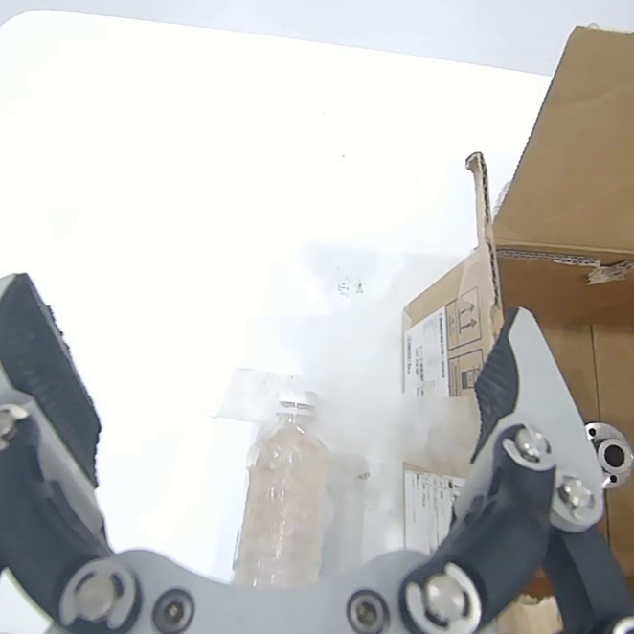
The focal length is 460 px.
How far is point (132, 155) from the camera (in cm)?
45.5
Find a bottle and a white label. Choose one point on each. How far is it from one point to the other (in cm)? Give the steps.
Bottle: at (289, 463), depth ≈ 37.8 cm
White label: at (430, 494), depth ≈ 34.4 cm
Difference across the image ≈ 10.7 cm
Depth difference = 37.8 - 34.4 = 3.4 cm
Distance = sqrt(difference across the image^2 + depth difference^2) = sqrt(10.7^2 + 3.4^2) = 11.2 cm
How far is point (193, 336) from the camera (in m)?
0.410
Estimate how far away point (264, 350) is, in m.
0.410
